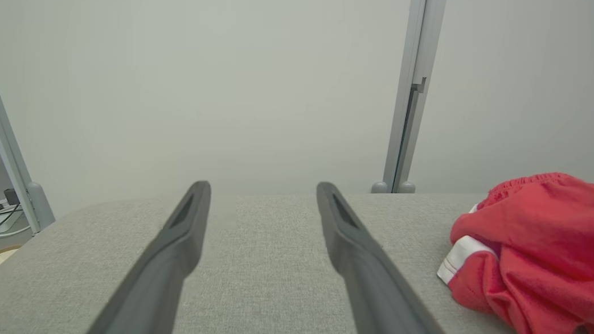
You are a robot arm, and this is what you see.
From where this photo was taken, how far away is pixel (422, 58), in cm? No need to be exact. Roughly 63 cm.
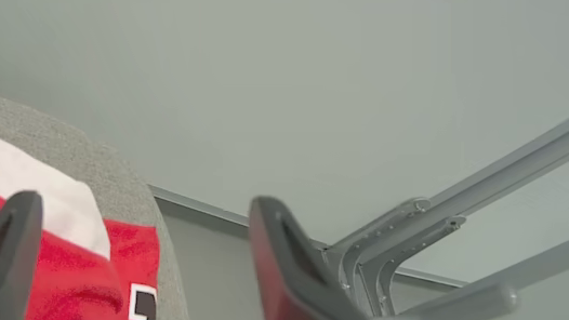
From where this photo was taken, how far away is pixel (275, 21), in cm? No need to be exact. Roughly 56 cm.
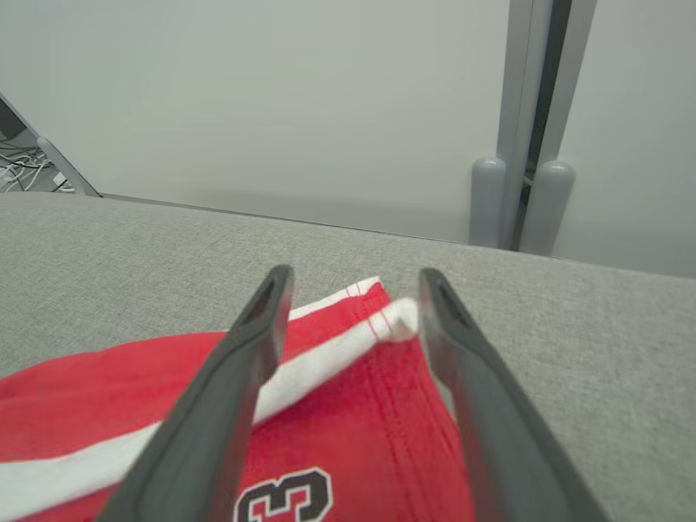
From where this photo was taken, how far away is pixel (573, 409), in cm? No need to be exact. Roughly 14 cm.
